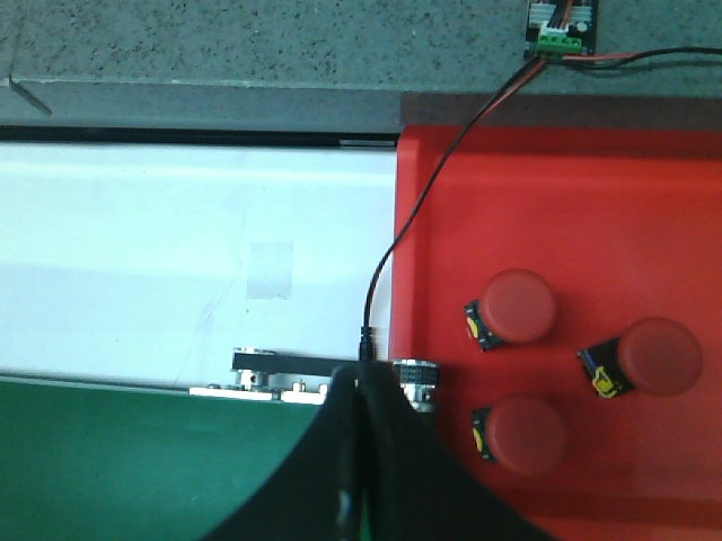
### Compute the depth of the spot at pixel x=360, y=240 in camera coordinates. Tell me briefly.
Seen from the camera, the spot at pixel x=360, y=240 lies at a depth of 37.3 centimetres.

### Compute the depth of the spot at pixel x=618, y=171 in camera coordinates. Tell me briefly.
Seen from the camera, the spot at pixel x=618, y=171 lies at a depth of 36.5 centimetres.

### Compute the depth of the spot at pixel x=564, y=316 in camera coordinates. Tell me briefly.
Seen from the camera, the spot at pixel x=564, y=316 lies at a depth of 34.4 centimetres.

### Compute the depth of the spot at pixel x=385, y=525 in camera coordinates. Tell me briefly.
Seen from the camera, the spot at pixel x=385, y=525 lies at a depth of 6.6 centimetres.

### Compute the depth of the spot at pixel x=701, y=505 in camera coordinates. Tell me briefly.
Seen from the camera, the spot at pixel x=701, y=505 lies at a depth of 30.7 centimetres.

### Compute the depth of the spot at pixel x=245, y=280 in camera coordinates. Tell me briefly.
Seen from the camera, the spot at pixel x=245, y=280 lies at a depth of 37.3 centimetres.

